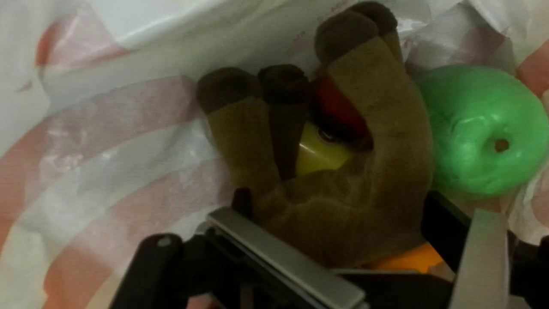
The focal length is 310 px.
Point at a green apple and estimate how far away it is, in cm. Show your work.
Pixel: (482, 133)
Edges: (476, 65), (498, 196)
Apparent size = sqrt((498 - 476)^2 + (196 - 65)^2) = 133 px
Actual size: about 6.8 cm
Distance from the camera = focal length * actual size / apparent size = 310 * 6.8 / 133 = 15.8 cm
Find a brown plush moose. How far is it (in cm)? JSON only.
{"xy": [364, 188], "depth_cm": 14.3}
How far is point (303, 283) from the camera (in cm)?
7.8
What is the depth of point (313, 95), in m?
0.17
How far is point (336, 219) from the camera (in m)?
0.14
